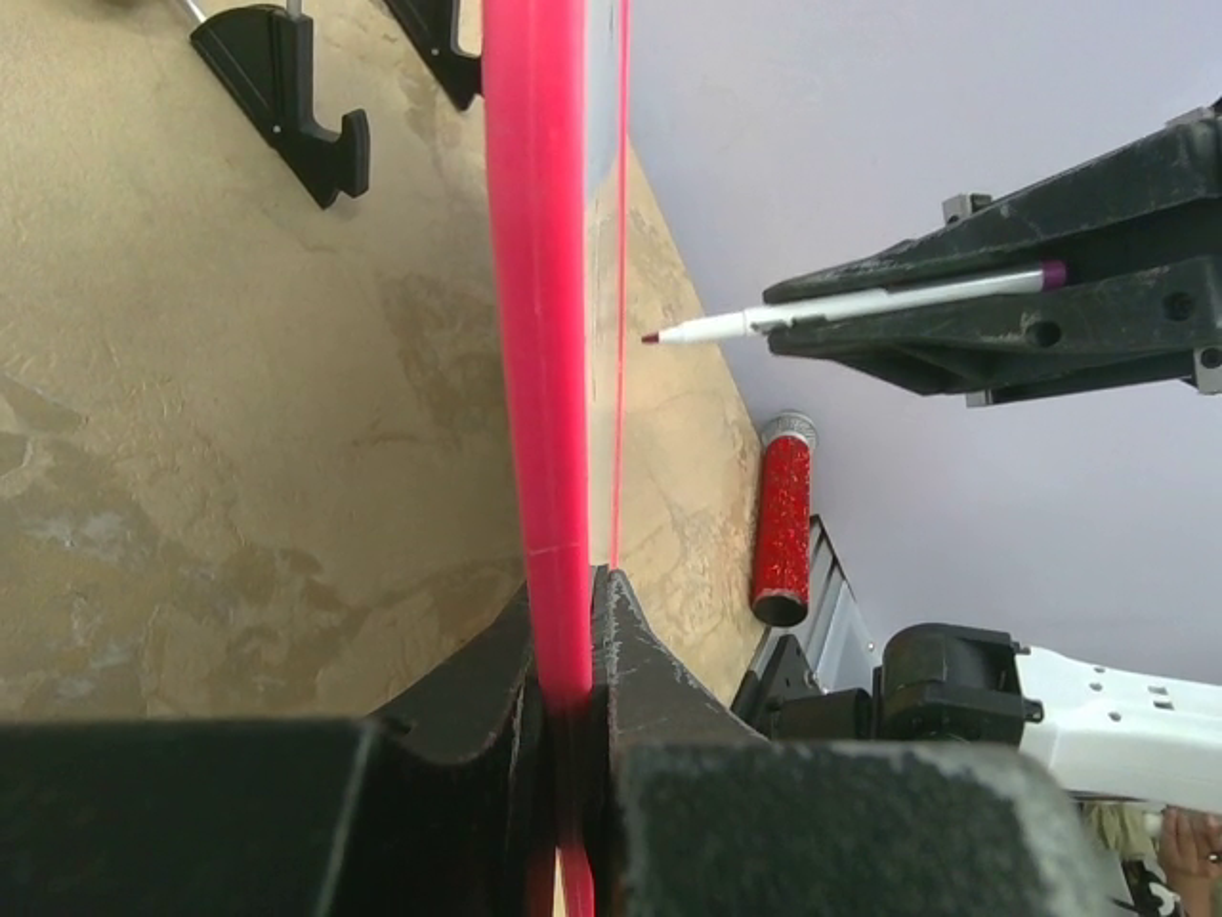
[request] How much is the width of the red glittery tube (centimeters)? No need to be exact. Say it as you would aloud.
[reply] four centimetres
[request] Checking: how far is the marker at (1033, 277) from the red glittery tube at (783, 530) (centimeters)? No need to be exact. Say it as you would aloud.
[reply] thirty-seven centimetres
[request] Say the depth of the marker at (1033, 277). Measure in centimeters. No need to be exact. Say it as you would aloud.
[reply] twenty-one centimetres
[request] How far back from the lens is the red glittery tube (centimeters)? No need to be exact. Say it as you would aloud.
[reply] fifty-seven centimetres
